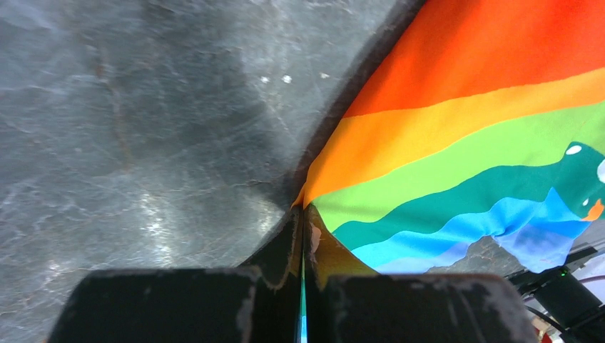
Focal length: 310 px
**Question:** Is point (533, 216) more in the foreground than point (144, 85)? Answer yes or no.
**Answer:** No.

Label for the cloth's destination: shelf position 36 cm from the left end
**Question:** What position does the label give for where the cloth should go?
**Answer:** 36 cm from the left end

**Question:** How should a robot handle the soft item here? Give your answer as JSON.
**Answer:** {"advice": "Pinch a fold of the cloth gently, lift it slowly and avoid dragging or snagging it."}

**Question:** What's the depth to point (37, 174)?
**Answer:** 9.4 cm.

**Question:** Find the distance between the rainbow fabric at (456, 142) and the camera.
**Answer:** 14.9 cm.

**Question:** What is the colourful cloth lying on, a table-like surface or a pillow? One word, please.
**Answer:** Surface

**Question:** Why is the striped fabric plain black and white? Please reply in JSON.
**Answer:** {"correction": "The striped fabric isn't black and white; its stripes are bright colours, including red, orange, green and blue."}

